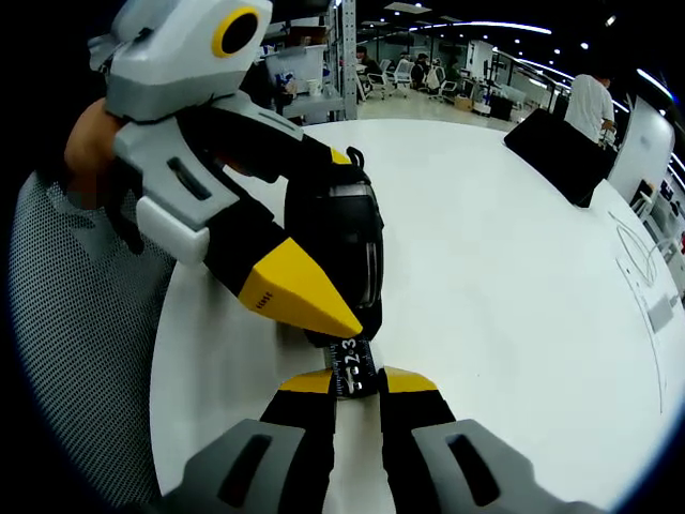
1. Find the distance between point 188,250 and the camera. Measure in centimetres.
I'd say 6.8cm.
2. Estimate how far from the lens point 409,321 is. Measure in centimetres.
Around 14.2cm.
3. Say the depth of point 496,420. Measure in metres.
Approximately 0.094m.
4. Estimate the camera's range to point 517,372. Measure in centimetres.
Looks like 11.1cm.
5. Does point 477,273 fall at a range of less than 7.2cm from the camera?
No
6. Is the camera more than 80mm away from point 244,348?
Yes
